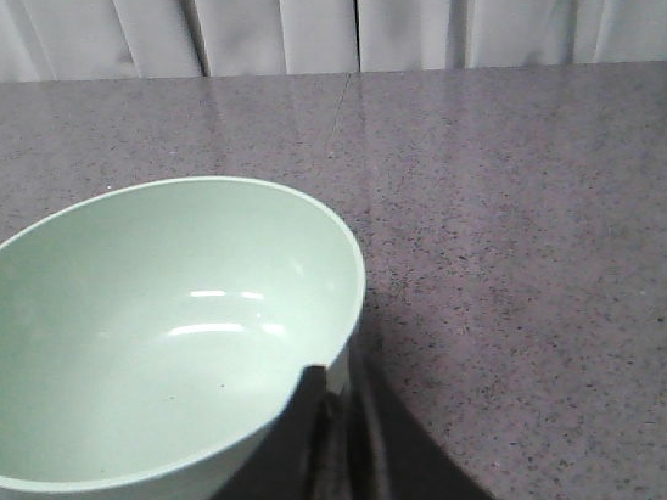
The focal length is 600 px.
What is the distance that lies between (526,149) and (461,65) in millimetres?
209

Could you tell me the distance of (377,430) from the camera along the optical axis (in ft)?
0.283

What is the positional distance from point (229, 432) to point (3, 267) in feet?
0.474

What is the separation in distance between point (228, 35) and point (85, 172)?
0.839ft

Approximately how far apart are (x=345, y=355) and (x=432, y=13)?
0.539m

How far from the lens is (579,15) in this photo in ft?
2.138

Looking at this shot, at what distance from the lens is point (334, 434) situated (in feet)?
0.311

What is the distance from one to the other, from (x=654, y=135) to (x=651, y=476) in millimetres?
357

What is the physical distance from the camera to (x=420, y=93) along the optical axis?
65.9cm

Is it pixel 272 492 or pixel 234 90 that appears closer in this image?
pixel 272 492

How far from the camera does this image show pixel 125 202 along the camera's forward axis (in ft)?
1.132

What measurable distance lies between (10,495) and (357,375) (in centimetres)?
16.1

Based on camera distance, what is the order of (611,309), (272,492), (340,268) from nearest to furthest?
(272,492) < (340,268) < (611,309)

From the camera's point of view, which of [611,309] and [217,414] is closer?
[217,414]

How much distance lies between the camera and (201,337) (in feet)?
1.198

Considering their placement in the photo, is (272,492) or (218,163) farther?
(218,163)

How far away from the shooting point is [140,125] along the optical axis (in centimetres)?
65.1

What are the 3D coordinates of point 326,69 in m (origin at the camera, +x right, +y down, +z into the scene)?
(-0.008, -0.219, 0.726)

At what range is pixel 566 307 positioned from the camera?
0.380 m

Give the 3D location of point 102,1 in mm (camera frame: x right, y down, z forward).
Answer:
(-272, -293, 708)

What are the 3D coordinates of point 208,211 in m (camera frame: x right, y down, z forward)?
(-0.074, -0.023, 0.355)

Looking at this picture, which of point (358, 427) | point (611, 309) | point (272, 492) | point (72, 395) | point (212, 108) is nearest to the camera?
point (272, 492)

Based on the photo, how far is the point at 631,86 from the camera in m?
0.623
